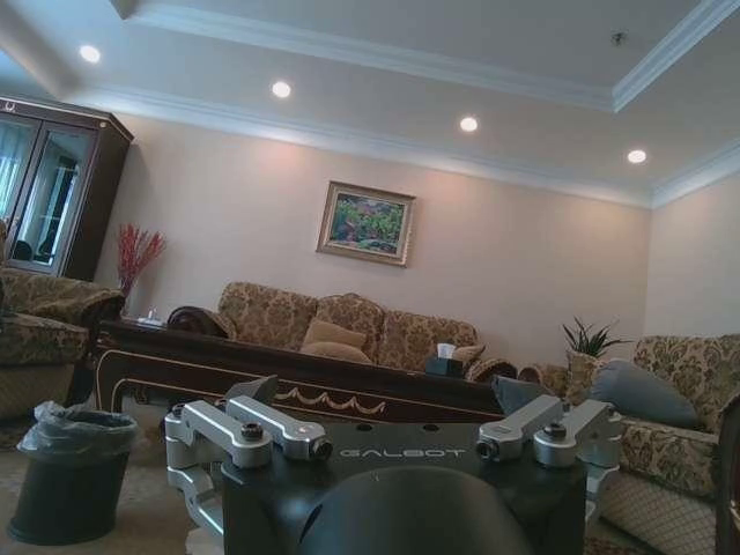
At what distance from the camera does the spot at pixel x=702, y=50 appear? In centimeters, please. 258 centimeters
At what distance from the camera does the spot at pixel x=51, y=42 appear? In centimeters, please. 364 centimeters
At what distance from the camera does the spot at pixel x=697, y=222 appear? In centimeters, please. 370 centimeters
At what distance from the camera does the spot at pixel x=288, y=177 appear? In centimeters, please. 417 centimeters
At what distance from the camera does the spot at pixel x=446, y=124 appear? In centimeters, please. 386 centimeters
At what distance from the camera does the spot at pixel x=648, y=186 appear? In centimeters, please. 431 centimeters
